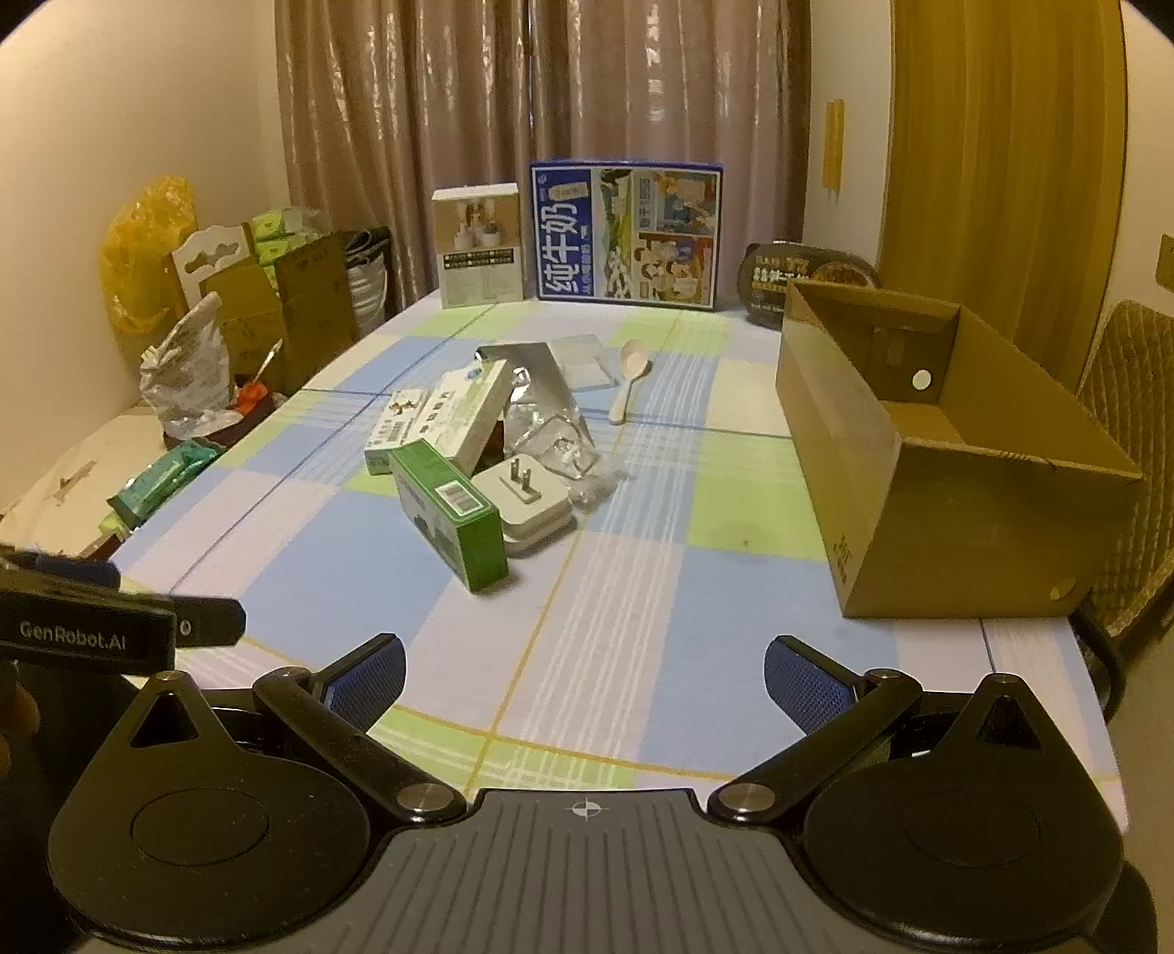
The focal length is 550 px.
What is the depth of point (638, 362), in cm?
60.4
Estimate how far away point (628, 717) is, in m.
0.273
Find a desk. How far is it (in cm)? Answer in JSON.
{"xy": [602, 646], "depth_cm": 31.1}
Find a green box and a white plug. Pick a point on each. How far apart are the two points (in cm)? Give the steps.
Green box: at (452, 514), depth ≈ 32.2 cm
White plug: at (525, 507), depth ≈ 36.9 cm
Gap in the image plane ≈ 3.9 cm
Depth gap = 36.9 − 32.2 = 4.7 cm
Total distance = √(gap in the image plane² + depth gap²) = √(3.9² + 4.7²) = 6.1 cm
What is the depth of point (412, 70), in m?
1.301
